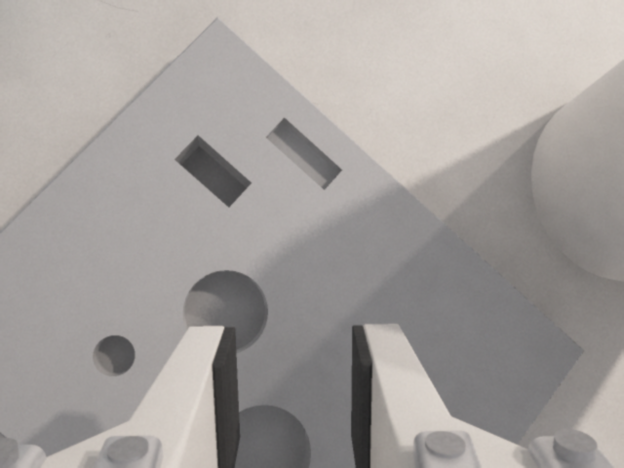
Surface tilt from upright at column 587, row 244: 7°
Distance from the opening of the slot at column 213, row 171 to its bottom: 1cm
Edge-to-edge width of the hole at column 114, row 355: 1cm
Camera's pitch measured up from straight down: 11°
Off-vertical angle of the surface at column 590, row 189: 7°
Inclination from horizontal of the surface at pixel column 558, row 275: 0°
